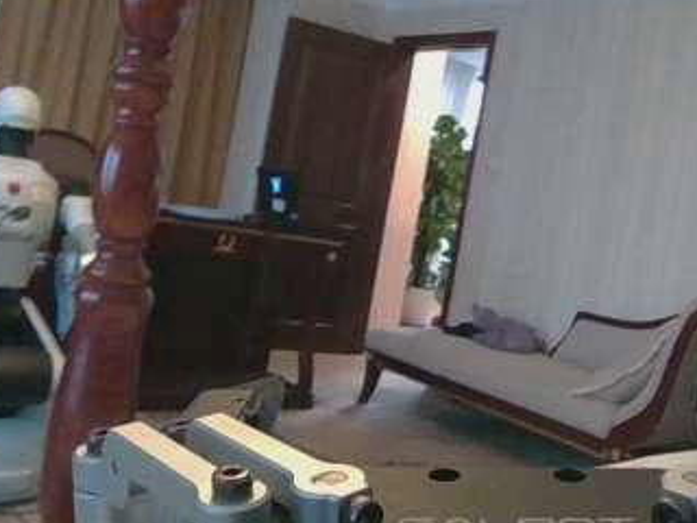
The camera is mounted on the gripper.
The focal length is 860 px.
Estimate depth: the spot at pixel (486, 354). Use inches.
153.8 inches.
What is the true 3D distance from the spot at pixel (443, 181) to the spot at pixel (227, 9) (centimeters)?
184.3 centimeters.
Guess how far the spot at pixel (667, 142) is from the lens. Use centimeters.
380.8 centimeters.
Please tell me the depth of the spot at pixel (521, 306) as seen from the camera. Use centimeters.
442.6 centimeters.
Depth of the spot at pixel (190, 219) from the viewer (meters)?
3.571 meters.
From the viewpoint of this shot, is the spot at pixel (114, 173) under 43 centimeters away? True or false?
False.
